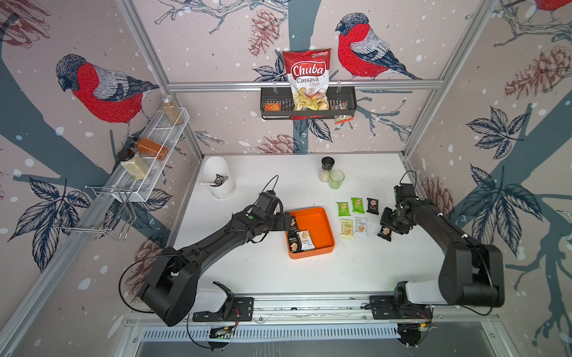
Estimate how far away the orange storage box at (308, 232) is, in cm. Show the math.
Physical span ≈ 19.8 cm
Edge pixels: (285, 235), (330, 228)
Span in pixels = √((330 − 285)² + (235 − 228)²) = 46 px
Focal length ≈ 220 px
Distance = focal length × physical span / span in pixels = 220 × 19.8 / 46 = 94.7 cm
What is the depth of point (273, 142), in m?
1.225
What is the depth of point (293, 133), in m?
1.187
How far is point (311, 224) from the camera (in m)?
0.938
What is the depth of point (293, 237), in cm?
87.9
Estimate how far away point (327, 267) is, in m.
0.841
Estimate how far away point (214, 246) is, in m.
0.497
